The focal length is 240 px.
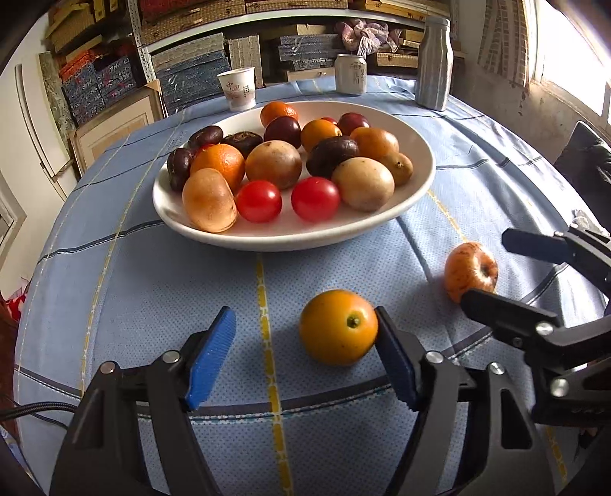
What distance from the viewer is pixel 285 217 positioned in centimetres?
16.6

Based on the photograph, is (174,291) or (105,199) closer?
(174,291)

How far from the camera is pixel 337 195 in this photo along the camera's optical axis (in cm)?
14.8

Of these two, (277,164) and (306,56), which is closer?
(277,164)

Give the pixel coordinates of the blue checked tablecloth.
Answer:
[152, 286]

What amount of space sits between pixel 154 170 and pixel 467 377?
0.377 m

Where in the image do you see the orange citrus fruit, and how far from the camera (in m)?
[338,326], 0.092 m

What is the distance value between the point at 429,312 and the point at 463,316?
1.00 inches

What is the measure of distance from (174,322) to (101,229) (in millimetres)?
186

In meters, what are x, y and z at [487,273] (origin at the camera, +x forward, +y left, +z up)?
(0.106, -0.109, -0.013)

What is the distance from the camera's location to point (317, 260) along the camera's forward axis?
0.154m

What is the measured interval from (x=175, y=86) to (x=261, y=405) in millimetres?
1402

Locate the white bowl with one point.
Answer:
(420, 179)

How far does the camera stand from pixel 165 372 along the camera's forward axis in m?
0.062

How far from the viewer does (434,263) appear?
14.4cm

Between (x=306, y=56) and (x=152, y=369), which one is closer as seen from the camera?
(x=152, y=369)

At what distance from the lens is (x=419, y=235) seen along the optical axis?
0.160 metres

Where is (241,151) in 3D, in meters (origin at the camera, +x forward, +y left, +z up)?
(0.217, 0.061, 0.101)

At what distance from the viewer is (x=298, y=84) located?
0.457 metres

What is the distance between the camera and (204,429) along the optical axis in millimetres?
91

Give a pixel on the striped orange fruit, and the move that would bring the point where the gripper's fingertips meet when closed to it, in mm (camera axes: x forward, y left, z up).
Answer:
(471,271), offset (-24, -95, 24)
